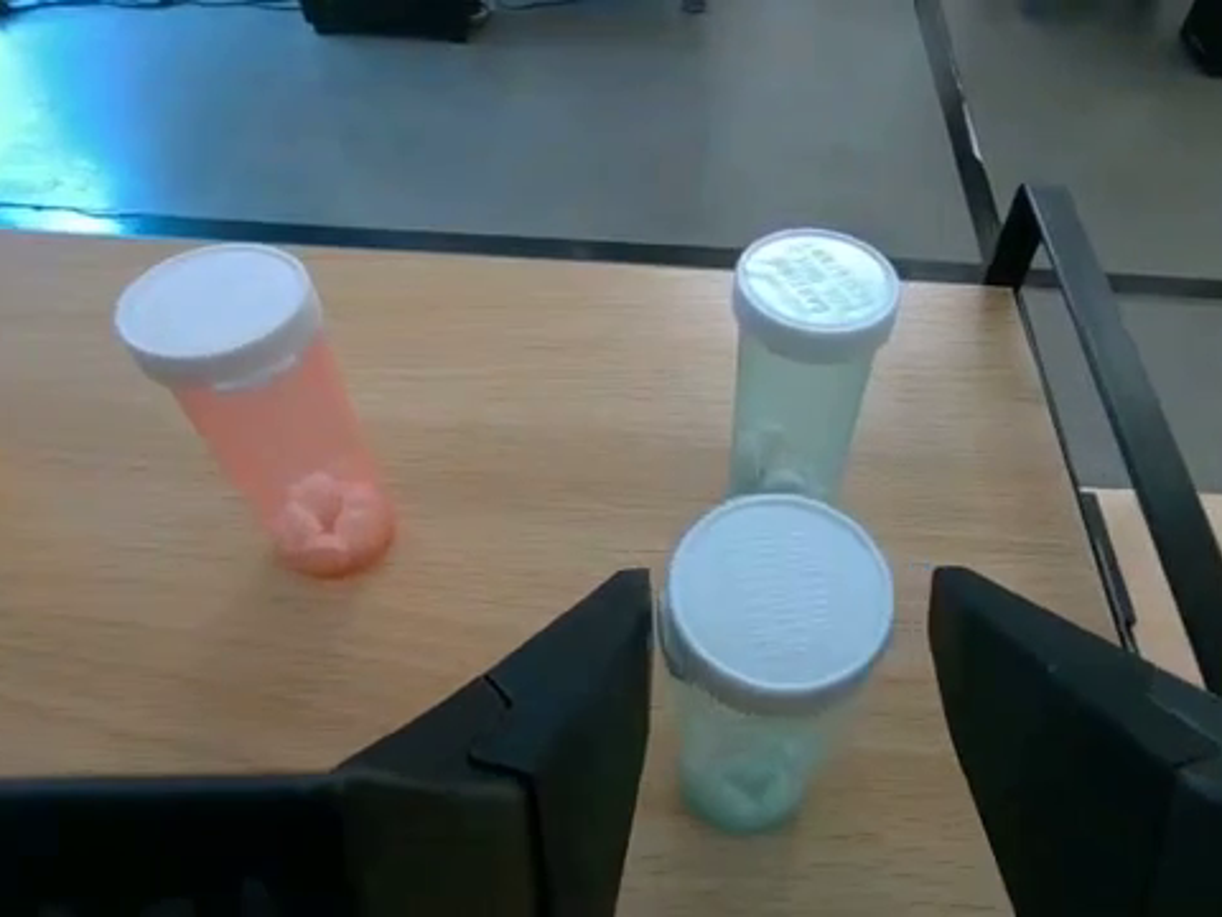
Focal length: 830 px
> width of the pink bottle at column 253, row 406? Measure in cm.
2.4cm
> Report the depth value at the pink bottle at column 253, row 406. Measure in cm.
12.2cm
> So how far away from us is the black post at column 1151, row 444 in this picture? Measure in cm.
15.3cm
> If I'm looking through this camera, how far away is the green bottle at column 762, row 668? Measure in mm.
88mm
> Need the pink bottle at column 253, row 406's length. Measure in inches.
2.5in
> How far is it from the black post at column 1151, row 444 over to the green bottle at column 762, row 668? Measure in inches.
4.0in
